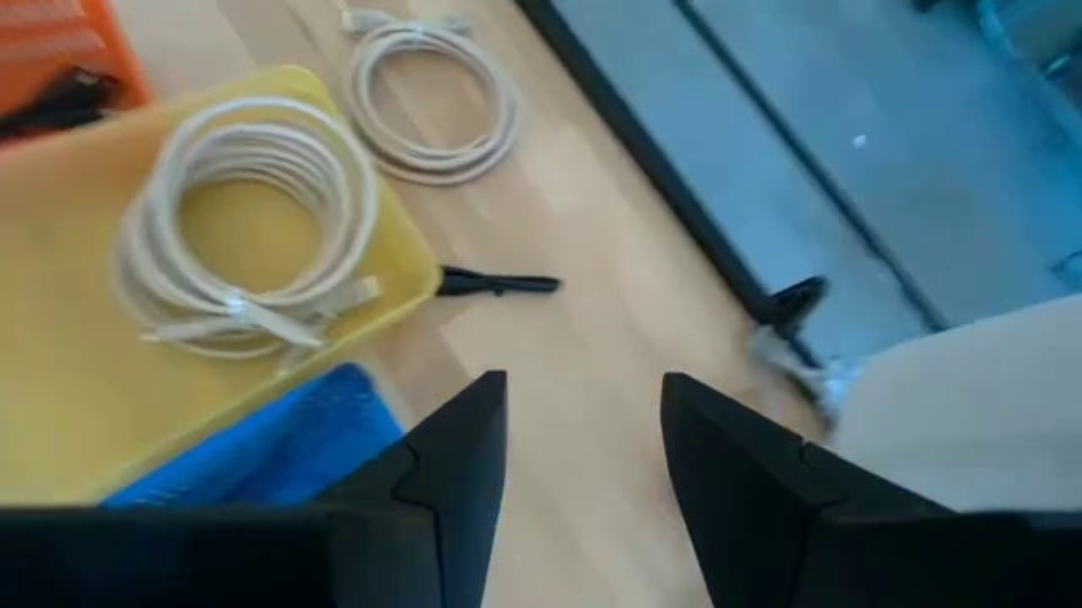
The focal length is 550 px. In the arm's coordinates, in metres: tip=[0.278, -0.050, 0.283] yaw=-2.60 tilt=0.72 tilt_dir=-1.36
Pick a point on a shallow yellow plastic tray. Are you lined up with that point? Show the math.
Shallow yellow plastic tray: at (114, 399)
Spot straight below the gripper: (434, 456)
Offset right in the image ~ -0.199 m
Offset up in the image ~ 0.030 m
Image right, in the arm's axes = (cos(yaw), sin(yaw)) = (cos(-2.60), sin(-2.60)) = (-0.857, -0.516)
Image up, in the arm's axes = (-sin(yaw), cos(yaw)) = (0.516, -0.857)
Move = offset right * image right + offset up * image up = -0.199 * (-0.857, -0.516) + 0.030 * (0.516, -0.857) = (0.186, 0.077) m
Target = tip + move = (0.278, -0.050) + (0.186, 0.077) = (0.464, 0.027) m
Length of the move = sqrt(0.186**2 + 0.077**2) = 0.201 m
Lined up (within 0.02 m)? 0.201 >= 0.02, so no
